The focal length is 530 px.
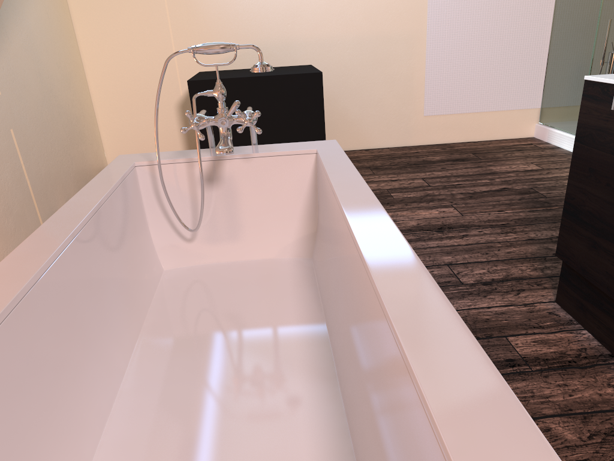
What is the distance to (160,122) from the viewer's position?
459 centimetres

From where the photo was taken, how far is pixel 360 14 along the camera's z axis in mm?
4378

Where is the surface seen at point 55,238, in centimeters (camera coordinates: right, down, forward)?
(-54, -3, 115)

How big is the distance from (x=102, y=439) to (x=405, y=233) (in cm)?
205

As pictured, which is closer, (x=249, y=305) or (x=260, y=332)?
(x=260, y=332)

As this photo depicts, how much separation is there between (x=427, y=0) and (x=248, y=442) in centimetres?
426

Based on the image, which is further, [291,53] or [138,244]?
[291,53]

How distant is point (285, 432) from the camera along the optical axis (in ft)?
3.61

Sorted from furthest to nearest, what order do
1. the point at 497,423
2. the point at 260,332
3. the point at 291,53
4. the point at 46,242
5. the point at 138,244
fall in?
the point at 291,53 > the point at 138,244 > the point at 260,332 > the point at 46,242 > the point at 497,423

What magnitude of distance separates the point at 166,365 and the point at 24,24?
3.01 metres

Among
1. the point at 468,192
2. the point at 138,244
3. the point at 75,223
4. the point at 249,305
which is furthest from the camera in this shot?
the point at 468,192

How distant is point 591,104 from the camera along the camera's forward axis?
1704mm

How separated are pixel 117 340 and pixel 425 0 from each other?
4068 millimetres

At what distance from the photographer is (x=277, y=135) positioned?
361 cm

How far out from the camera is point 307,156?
185 centimetres

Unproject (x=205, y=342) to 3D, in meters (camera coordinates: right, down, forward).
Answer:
(-0.27, 0.24, 1.42)

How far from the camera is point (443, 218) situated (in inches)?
120

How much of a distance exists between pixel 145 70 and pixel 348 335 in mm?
3880

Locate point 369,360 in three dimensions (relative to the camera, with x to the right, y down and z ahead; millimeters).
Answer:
(115, 201, 985)

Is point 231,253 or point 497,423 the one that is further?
point 231,253

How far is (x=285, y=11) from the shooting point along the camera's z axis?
4.33 m

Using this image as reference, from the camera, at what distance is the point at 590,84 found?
1.70m

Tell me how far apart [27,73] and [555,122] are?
13.4ft
